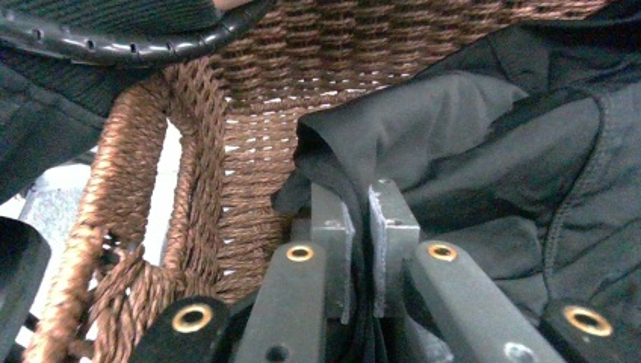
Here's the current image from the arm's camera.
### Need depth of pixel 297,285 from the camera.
6.0 centimetres

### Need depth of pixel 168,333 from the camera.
5.4 centimetres

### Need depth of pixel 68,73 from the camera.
12.3 centimetres

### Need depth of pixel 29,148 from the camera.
12.7 centimetres

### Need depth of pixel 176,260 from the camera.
14.8 centimetres

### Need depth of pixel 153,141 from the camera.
15.0 centimetres

